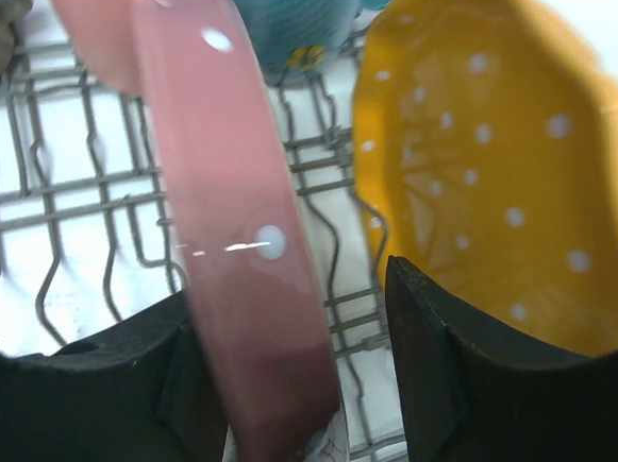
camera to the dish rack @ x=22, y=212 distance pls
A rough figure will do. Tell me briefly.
Depth: 252 millimeters.

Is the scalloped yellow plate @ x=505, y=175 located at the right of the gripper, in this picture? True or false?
true

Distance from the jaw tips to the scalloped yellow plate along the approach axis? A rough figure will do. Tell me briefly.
Approx. 38 millimeters.

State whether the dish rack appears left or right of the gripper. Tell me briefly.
I'd say left.

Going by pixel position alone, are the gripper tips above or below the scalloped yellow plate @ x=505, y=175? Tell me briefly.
The gripper tips appear below the scalloped yellow plate @ x=505, y=175 in the photo.

